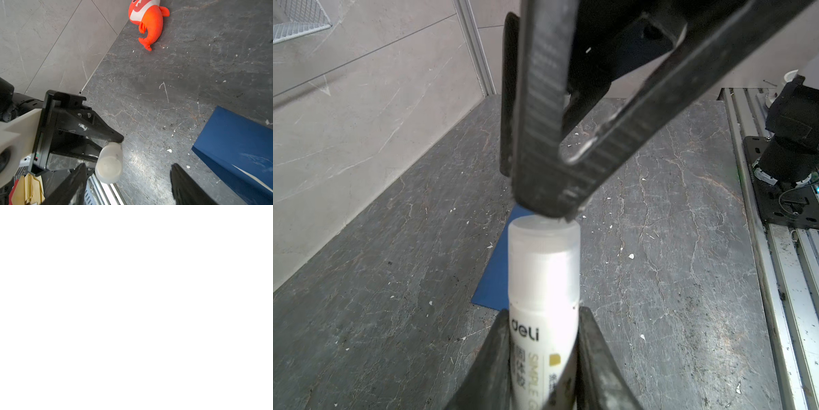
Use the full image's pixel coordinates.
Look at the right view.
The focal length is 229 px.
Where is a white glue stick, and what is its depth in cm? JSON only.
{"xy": [544, 277], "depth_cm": 7.1}
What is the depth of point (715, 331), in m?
0.26
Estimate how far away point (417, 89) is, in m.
0.61
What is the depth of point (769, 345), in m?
0.24
